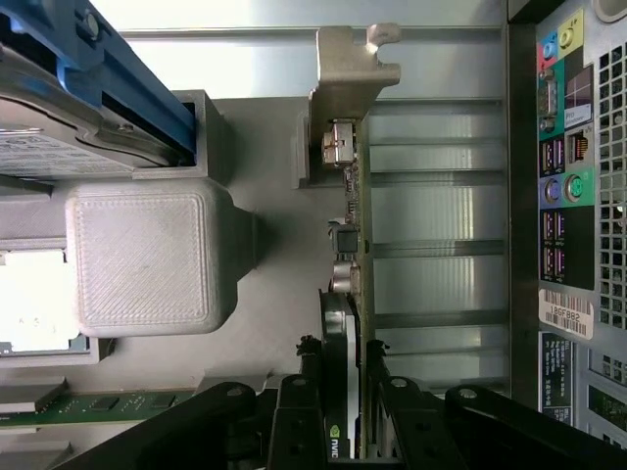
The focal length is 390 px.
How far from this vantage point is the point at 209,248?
2.72 inches

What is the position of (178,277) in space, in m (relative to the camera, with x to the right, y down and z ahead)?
(-0.024, 0.007, 0.068)

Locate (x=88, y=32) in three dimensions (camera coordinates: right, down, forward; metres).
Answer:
(-0.049, -0.045, 0.083)

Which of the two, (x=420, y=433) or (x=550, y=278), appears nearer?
(x=420, y=433)

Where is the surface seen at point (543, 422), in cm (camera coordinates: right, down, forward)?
(5.2, 4.1, 8.6)

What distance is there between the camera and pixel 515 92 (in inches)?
7.80

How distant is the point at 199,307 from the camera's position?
0.069 meters

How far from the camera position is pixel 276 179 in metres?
0.209

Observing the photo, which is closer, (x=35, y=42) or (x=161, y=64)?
(x=35, y=42)

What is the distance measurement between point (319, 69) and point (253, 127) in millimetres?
125

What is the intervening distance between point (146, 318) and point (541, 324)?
20.3 cm

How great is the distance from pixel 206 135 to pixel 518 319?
0.601 feet

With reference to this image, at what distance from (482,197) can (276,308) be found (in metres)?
0.131

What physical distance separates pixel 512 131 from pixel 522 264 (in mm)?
70

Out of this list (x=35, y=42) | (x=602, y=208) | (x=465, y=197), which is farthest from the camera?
(x=465, y=197)

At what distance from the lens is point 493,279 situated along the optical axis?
0.218 metres

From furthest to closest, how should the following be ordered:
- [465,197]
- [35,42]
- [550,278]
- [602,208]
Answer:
[465,197] → [550,278] → [602,208] → [35,42]

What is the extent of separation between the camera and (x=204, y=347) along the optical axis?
0.690 ft

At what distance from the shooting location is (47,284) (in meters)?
0.190

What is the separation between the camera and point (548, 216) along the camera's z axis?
0.194 m

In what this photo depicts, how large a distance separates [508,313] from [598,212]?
7.0 cm

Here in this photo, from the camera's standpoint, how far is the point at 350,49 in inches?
3.50

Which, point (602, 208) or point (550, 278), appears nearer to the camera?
point (602, 208)
